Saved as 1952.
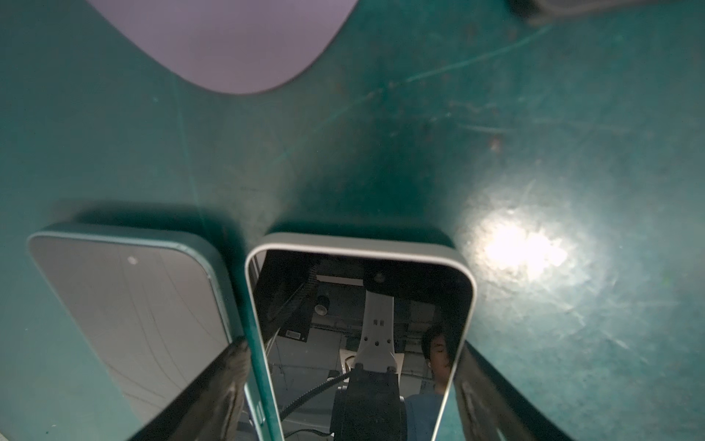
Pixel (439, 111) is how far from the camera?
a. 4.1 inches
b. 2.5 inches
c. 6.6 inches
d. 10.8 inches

b

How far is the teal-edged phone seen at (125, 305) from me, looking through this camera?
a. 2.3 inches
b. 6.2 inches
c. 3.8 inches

c

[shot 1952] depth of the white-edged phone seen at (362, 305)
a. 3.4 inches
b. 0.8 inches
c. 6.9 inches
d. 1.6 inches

a

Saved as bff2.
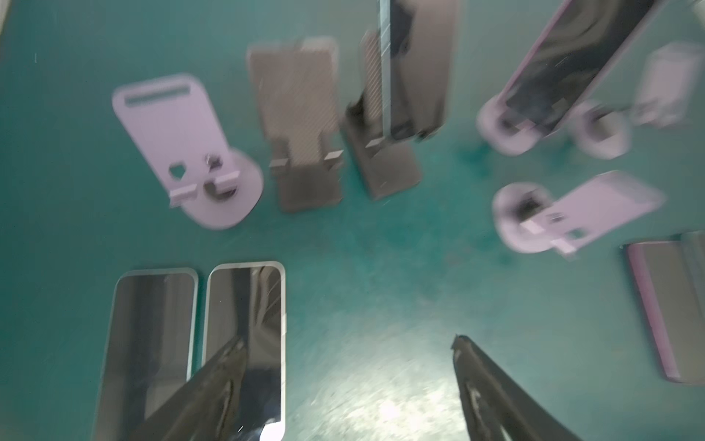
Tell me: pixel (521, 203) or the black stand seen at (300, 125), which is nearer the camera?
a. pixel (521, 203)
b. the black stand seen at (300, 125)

b

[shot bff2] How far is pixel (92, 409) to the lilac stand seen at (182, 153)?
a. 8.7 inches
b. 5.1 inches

a

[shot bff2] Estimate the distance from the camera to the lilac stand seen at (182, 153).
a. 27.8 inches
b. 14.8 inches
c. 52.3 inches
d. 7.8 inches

d

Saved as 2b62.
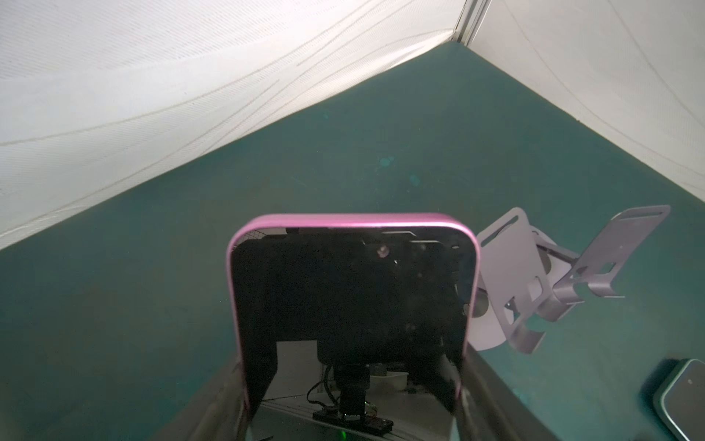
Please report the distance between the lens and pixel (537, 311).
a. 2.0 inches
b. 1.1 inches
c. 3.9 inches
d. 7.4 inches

d

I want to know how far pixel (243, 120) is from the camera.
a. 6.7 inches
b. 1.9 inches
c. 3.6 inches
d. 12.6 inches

d

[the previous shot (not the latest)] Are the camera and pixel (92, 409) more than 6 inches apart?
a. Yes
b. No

a

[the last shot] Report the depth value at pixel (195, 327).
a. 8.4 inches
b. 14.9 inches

a

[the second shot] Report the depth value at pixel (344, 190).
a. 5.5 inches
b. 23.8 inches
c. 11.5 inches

c

